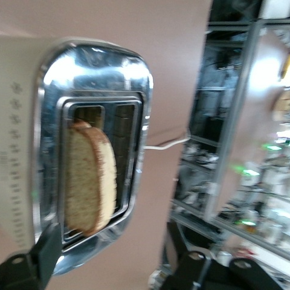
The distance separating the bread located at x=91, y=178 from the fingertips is 49 millimeters.
